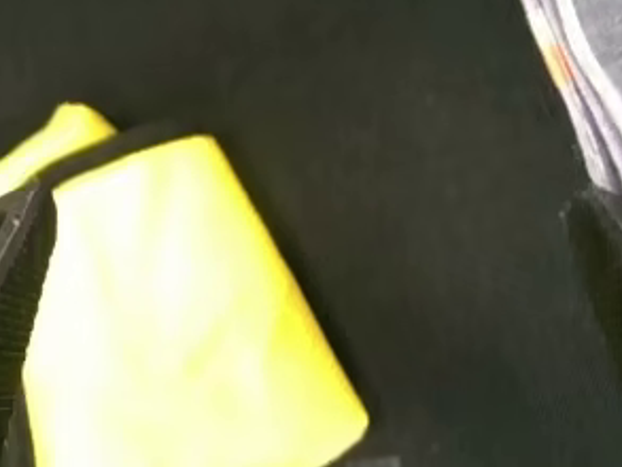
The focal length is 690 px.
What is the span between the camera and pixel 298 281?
27.3 centimetres

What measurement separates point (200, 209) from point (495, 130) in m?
0.12

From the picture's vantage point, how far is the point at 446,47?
27.7 centimetres

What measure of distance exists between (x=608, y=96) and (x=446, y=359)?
0.12 m

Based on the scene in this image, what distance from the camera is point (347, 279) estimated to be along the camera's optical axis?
274 mm

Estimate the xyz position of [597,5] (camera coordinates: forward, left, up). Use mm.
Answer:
(274, -110, 88)

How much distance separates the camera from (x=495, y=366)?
0.910 ft

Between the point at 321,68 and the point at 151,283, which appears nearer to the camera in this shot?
the point at 151,283

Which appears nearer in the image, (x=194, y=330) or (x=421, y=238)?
(x=194, y=330)

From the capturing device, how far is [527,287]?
0.28 meters

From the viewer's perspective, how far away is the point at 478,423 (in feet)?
0.91

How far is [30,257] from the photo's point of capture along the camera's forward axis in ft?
0.34

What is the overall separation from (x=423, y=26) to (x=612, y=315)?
192 mm

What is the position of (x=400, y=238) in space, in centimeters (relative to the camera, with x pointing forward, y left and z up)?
(27.6, -3.4, -0.2)

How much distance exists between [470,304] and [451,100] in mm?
81

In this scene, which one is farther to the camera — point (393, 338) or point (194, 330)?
point (393, 338)

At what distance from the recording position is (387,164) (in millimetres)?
276

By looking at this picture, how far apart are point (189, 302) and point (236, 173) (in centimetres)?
6.8

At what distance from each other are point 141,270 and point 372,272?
9.6 cm

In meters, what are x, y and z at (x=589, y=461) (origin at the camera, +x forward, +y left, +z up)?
(0.279, -0.108, -0.090)

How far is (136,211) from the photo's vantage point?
22.5 cm
